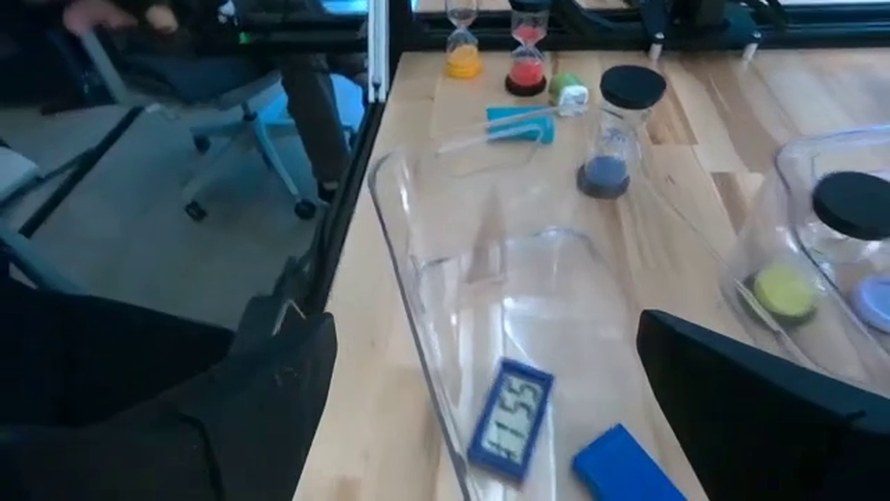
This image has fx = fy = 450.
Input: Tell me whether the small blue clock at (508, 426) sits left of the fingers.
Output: No.
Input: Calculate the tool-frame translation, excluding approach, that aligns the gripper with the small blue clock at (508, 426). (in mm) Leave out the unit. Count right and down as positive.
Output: (20, 125)
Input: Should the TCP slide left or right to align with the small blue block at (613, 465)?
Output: right
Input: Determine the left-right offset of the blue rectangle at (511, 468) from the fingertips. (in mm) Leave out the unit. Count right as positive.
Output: 20
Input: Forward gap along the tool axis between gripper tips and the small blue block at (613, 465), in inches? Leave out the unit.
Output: 3.3
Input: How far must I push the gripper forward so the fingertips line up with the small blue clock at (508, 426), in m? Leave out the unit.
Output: 0.107
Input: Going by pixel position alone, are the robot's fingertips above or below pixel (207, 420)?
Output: Above.
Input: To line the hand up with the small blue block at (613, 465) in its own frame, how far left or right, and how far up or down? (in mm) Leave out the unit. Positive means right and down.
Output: (73, 132)
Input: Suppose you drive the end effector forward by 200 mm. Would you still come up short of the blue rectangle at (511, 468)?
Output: No.
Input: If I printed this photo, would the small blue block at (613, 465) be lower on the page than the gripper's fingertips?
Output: Yes.
